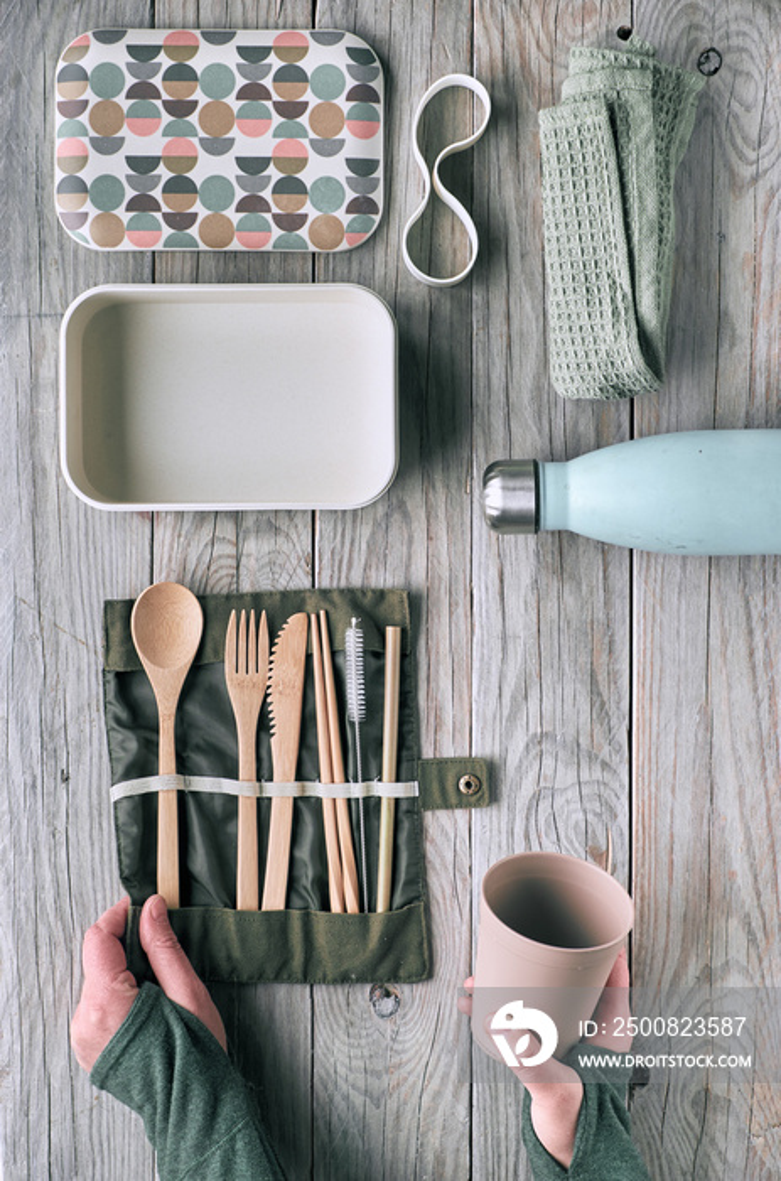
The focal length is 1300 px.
Please estimate how far the bamboo fork located at column 245, row 712 lies from the green waffle knit towel located at column 611, row 216. Round it.
34 centimeters.
From the viewpoint of this shot, is the bamboo fork located at column 245, row 712 under 30 centimeters away?
No.
Need depth of the olive green cutlery roll located at column 218, row 793 from the camera. Round it.
75 centimeters.
Where along the depth axis is the wooden spoon located at column 167, row 674, counting from the camera? Round it.
75 centimeters.
how about the spot at column 479, row 589, is it farther than 180 centimeters from the camera
No.
How far does the chopstick located at column 326, row 775 lie from the point of view of this shot? Round it.
75 centimeters.
Estimate the distance that separates the patterned lunch box lid located at column 218, row 140 and the chopstick located at column 326, row 775. Round it.
37 centimeters.
